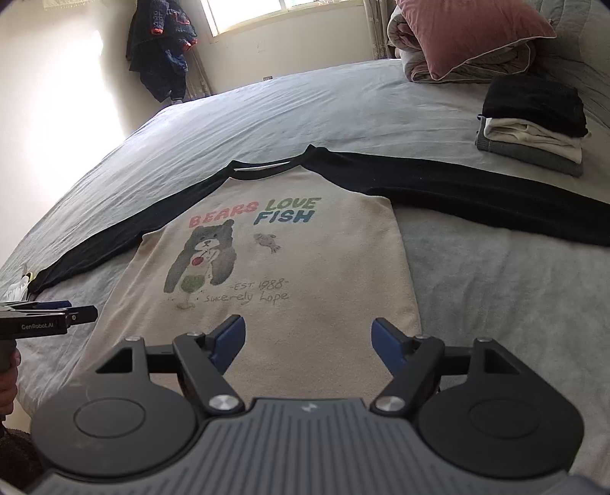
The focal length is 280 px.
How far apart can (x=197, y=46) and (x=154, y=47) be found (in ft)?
1.566

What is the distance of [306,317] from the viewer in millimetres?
238

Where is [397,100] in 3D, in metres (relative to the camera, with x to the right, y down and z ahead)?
(0.224, -0.383, 0.616)

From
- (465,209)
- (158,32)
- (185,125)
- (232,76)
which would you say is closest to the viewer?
(465,209)

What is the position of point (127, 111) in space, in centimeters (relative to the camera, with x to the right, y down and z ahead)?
(-153.0, -120.3, 183.1)

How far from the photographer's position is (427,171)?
35.5cm

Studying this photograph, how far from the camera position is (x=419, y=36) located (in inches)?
22.82

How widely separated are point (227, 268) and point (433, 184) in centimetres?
26.8

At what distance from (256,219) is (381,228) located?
165mm

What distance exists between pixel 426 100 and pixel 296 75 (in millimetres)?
916

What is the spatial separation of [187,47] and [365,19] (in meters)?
1.496

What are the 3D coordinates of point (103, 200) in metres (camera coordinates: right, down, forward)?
(-0.568, -0.145, 0.633)

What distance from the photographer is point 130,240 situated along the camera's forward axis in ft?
1.303

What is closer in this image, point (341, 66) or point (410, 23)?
point (410, 23)

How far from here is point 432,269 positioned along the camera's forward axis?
242 mm

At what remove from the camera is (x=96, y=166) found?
105.1cm

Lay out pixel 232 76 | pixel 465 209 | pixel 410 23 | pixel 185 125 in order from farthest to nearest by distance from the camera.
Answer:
pixel 232 76, pixel 185 125, pixel 410 23, pixel 465 209

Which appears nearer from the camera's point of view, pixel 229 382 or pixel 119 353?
pixel 119 353

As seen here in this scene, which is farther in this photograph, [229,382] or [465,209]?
[465,209]

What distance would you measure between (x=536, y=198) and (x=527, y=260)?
0.110 m

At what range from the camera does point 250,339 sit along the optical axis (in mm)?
235

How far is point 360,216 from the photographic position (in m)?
0.310

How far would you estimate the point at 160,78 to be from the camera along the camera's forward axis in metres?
1.813
